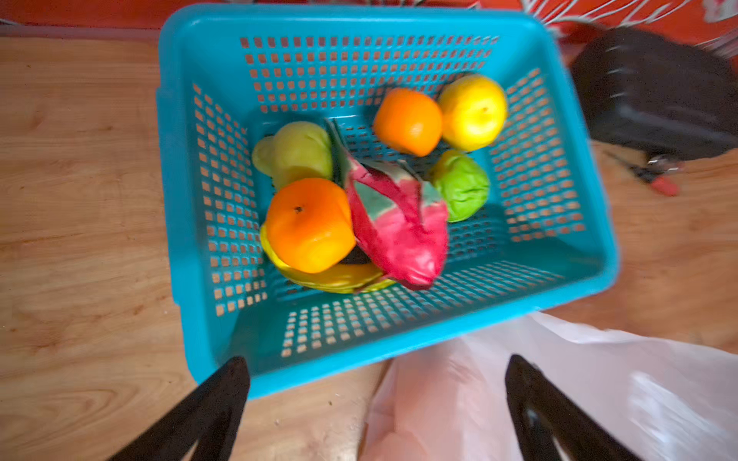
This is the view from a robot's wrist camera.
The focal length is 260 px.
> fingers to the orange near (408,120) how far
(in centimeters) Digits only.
22.2
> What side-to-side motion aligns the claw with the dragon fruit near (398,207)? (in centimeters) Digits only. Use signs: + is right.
2.3
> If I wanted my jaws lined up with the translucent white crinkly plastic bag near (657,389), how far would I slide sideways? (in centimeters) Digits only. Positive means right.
19.7
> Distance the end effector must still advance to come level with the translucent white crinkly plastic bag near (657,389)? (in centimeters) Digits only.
4.7
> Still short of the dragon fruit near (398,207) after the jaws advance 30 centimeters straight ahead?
nope
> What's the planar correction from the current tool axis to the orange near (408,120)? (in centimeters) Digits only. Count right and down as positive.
3.7, -5.6
